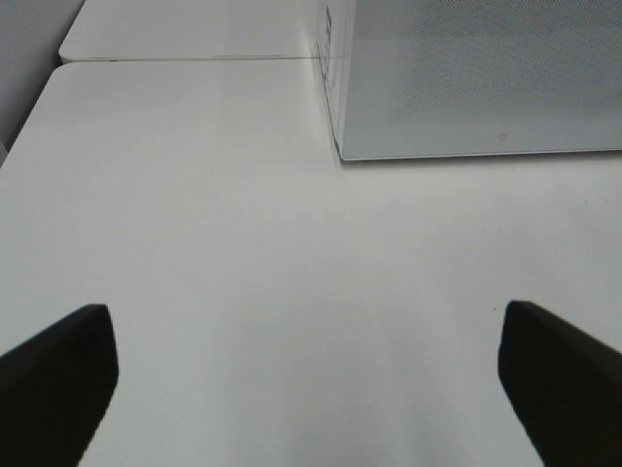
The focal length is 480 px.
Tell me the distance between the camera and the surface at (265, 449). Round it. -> approx. 33 cm
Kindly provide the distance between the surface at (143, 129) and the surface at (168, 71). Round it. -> approx. 13 cm
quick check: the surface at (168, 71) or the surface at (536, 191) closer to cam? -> the surface at (536, 191)
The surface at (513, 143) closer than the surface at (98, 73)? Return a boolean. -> true
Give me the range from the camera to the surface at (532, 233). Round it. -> approx. 47 cm
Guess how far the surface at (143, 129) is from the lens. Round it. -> approx. 58 cm
